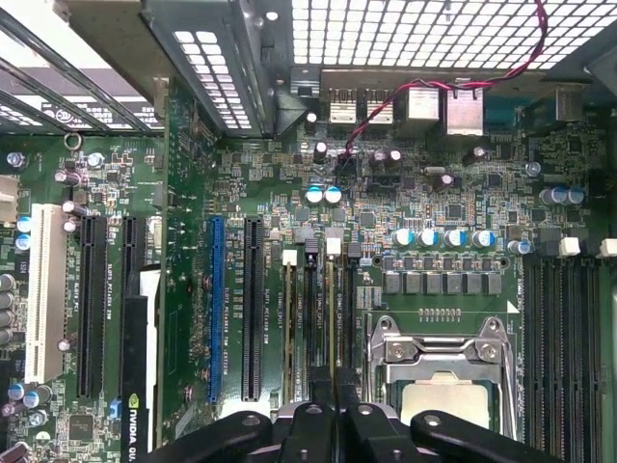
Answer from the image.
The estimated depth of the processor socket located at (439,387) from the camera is 18.8 centimetres.
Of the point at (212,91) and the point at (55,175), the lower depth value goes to the point at (212,91).
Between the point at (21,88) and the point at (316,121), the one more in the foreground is the point at (21,88).
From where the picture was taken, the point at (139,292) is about 13.3 centimetres away.
